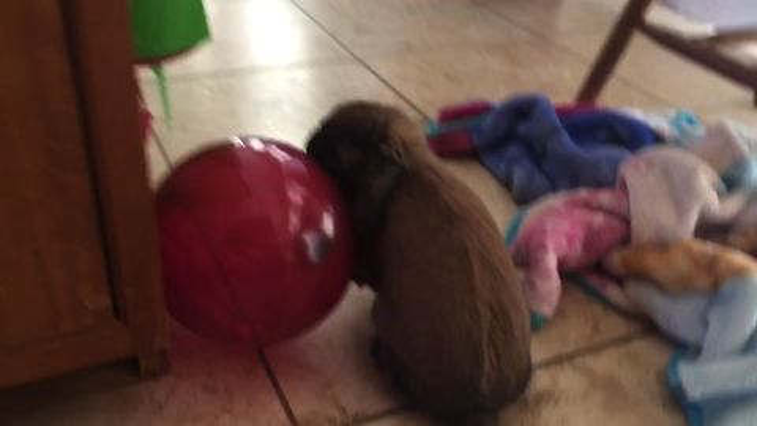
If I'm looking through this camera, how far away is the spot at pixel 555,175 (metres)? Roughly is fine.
1.7

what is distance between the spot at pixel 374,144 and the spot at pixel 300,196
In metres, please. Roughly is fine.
0.1

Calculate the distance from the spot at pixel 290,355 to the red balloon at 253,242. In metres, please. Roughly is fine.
0.2

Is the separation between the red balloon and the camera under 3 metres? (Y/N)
Y

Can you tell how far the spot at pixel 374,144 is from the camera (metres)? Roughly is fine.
1.3

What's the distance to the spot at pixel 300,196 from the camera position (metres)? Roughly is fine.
1.3

